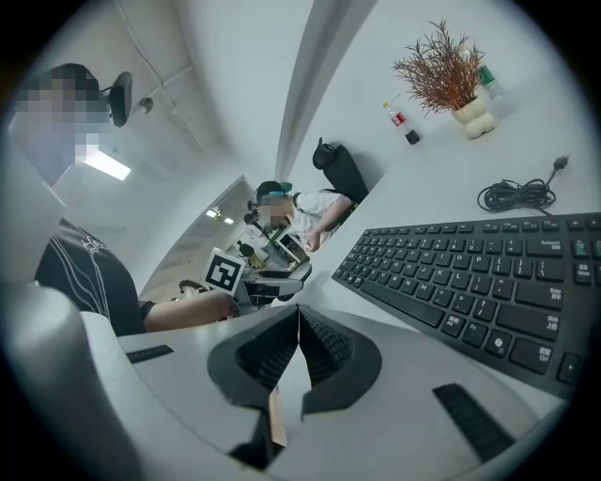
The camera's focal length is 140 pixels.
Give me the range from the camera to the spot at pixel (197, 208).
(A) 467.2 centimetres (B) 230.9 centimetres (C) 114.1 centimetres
(B)

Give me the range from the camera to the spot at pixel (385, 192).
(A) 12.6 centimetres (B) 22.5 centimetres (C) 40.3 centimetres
(C)

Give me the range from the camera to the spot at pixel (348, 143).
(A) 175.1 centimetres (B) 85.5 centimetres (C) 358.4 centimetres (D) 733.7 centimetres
(B)

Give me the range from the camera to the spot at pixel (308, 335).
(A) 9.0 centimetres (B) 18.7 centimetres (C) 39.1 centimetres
(A)

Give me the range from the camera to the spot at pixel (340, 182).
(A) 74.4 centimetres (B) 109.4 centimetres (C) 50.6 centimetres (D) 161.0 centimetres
(B)

